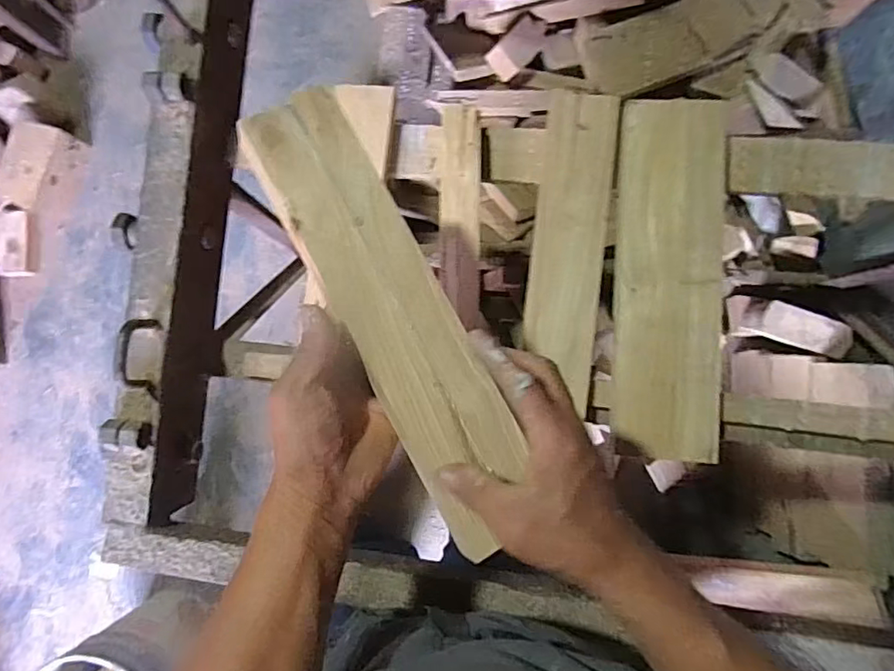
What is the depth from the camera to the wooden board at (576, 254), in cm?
61.2
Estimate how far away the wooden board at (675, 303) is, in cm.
58.6
